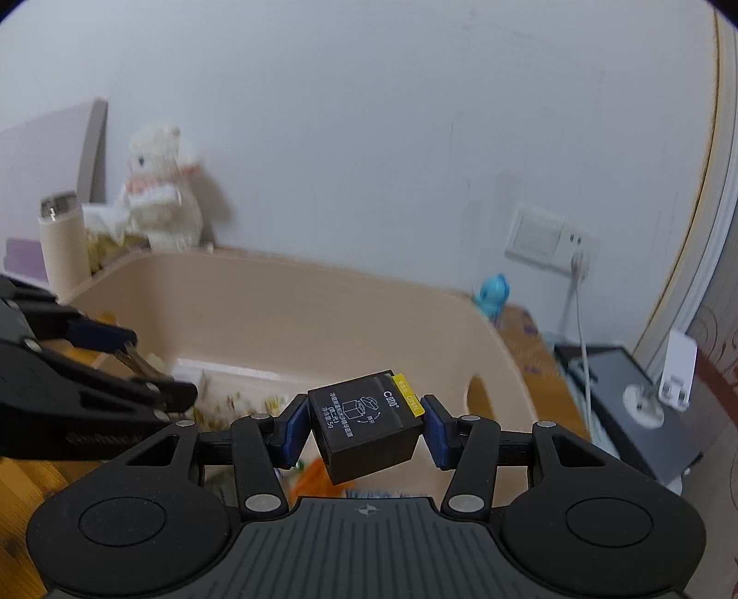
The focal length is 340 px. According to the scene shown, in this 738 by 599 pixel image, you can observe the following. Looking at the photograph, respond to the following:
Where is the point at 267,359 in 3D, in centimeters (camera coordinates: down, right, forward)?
(3.2, -9.4, 31.7)

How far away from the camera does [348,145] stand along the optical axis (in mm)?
481

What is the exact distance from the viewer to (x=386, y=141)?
18.61 inches

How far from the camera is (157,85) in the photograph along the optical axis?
423mm

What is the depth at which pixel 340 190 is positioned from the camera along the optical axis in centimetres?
52.1

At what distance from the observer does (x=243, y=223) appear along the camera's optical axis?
1.847ft

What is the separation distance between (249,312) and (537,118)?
0.502m

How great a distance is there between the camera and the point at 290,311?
29.3 cm

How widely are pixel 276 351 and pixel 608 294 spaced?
2.039ft

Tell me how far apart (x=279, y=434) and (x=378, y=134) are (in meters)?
0.493

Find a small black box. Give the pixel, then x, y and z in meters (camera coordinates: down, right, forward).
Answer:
(366, 425), at (0.036, 0.000, 0.119)

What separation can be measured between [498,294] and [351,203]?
271 mm

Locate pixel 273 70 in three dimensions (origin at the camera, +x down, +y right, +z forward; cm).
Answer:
(-40.0, -14.6, 41.8)

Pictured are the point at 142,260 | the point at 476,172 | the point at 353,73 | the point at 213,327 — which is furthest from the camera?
the point at 476,172

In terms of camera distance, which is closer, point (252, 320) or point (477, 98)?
point (252, 320)

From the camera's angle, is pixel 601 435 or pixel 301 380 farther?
pixel 601 435

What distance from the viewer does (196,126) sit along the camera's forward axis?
469 millimetres

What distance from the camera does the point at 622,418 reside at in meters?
0.418
